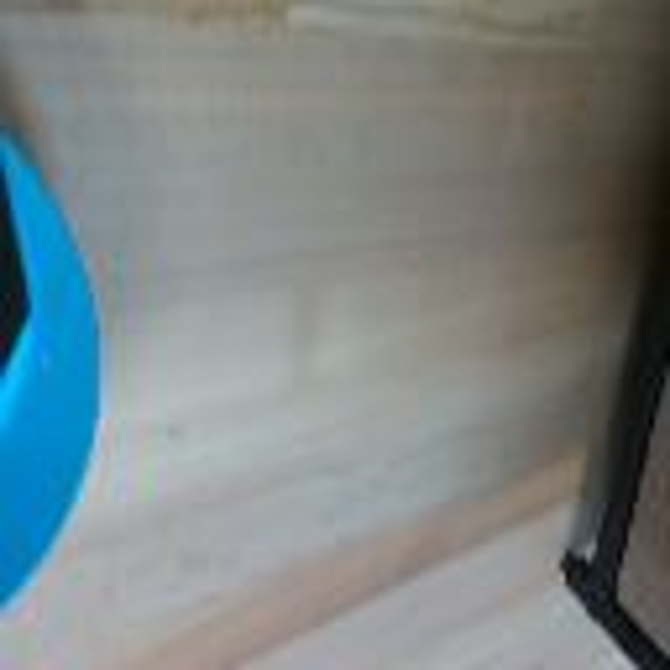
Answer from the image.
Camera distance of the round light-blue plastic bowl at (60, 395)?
19.6cm.

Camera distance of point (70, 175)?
20.4cm.

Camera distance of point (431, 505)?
34.5cm.

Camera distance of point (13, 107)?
19.0cm.

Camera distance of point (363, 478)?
31.1cm.

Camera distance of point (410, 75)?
25.7cm.

